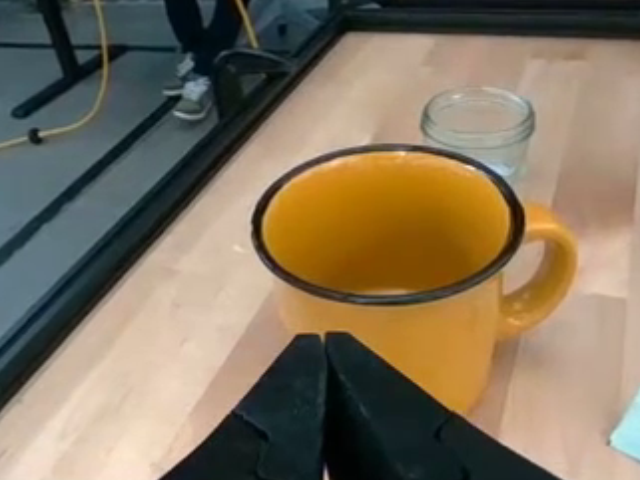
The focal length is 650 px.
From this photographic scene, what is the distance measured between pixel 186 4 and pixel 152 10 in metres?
1.008

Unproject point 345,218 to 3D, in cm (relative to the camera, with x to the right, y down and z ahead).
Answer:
(1.2, -1.1, 31.9)

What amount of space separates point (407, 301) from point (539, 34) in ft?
1.691

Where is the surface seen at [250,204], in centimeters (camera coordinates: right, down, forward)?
(-5.2, -2.6, 46.8)

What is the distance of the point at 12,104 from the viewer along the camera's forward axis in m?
2.961

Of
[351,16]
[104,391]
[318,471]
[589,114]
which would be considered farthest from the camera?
[351,16]

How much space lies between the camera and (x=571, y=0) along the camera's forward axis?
687 mm

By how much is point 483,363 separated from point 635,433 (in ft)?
0.226

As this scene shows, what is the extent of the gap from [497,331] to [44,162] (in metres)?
2.469

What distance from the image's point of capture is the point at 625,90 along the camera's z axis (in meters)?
0.551

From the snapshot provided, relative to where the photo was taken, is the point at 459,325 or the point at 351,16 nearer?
the point at 459,325

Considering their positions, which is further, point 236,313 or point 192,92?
point 192,92

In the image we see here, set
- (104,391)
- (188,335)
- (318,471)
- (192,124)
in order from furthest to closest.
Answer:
(192,124), (188,335), (104,391), (318,471)

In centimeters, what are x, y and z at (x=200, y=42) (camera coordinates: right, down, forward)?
(-53.5, -87.2, 283.8)

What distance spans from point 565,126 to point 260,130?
24.3cm

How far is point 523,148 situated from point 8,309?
1.669 m

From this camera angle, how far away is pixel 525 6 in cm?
69.0

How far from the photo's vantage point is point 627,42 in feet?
2.052

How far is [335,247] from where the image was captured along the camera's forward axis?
1.054 ft

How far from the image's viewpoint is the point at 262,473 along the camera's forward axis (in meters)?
0.061

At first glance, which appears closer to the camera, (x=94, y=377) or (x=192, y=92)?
(x=94, y=377)

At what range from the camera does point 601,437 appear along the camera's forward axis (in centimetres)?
29.3

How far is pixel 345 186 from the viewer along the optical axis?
1.038 ft
